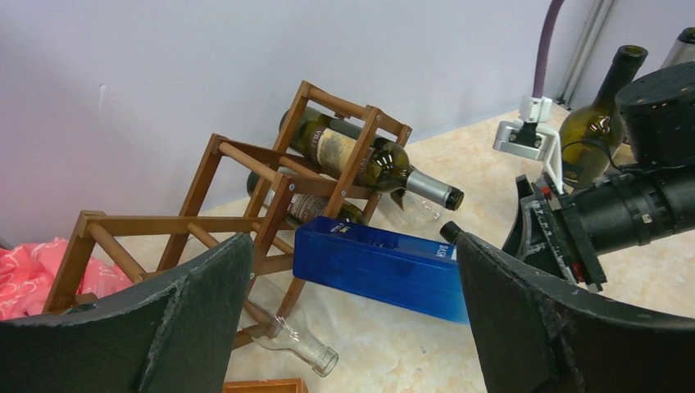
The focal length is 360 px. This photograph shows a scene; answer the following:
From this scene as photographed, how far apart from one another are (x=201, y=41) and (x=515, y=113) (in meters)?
0.693

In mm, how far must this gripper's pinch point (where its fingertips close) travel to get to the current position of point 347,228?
247

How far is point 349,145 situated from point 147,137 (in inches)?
13.05

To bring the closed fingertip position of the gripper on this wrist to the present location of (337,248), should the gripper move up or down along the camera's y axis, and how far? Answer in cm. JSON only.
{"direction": "down", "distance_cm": 3.5}

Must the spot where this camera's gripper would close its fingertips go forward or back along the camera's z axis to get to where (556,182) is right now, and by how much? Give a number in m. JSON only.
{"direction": "forward", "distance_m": 0.140}

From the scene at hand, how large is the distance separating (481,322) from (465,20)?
67.4 centimetres

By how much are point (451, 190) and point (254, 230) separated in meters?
0.279

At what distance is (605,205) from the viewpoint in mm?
277

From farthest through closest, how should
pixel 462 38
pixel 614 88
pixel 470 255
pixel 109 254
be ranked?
1. pixel 462 38
2. pixel 614 88
3. pixel 109 254
4. pixel 470 255

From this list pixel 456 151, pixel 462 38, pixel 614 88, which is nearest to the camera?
pixel 614 88

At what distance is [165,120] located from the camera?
55.1 cm

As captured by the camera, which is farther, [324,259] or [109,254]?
[324,259]

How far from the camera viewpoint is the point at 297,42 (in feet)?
1.833

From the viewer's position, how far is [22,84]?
447mm

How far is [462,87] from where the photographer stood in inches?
29.83

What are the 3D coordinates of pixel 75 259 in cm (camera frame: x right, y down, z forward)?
(-27.6, 6.3, 34.8)

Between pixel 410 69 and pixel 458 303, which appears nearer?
pixel 458 303

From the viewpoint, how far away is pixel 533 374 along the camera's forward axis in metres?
0.086

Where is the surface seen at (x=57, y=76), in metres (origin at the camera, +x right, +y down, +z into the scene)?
(-0.386, -0.157, 0.457)

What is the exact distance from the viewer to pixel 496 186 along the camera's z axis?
0.667m

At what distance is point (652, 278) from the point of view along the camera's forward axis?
0.515 metres

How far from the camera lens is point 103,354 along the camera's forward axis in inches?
2.40

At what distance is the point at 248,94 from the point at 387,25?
0.858ft

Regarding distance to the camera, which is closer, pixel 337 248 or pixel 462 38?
pixel 337 248

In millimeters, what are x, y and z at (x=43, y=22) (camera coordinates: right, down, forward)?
(-370, -208, 419)

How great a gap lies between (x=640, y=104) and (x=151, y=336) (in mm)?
307

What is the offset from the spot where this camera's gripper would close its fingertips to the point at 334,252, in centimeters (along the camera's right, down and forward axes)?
(-1.9, 3.9, 22.1)
